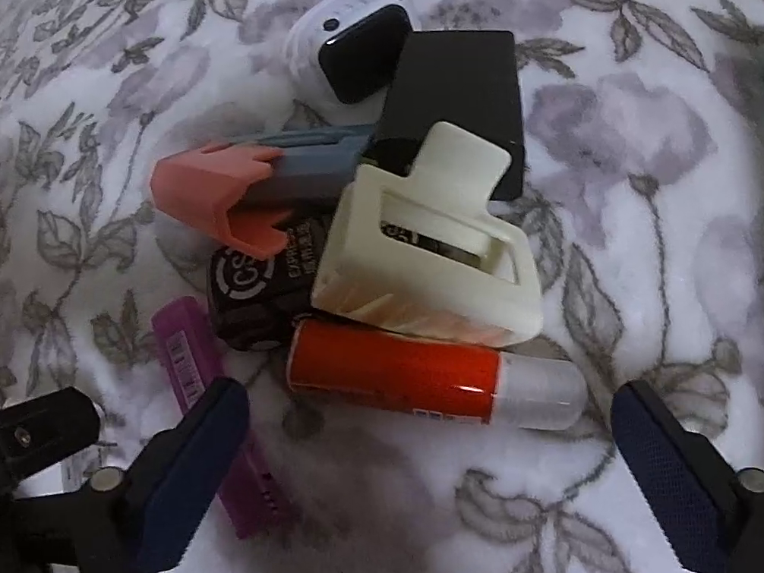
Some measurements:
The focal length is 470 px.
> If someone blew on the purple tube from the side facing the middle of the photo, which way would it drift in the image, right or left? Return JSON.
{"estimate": "left"}
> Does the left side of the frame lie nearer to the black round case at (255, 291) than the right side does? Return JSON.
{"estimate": "yes"}
